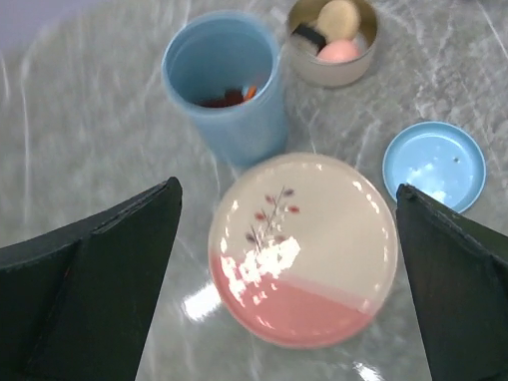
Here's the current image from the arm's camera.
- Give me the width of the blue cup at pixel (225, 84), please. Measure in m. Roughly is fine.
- About 0.10 metres
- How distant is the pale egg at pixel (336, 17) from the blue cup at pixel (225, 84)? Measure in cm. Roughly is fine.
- About 16 centimetres
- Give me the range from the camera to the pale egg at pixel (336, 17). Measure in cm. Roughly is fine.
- About 49 centimetres
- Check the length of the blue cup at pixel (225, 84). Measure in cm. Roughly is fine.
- About 18 centimetres
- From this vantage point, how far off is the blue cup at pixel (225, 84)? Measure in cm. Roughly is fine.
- About 47 centimetres
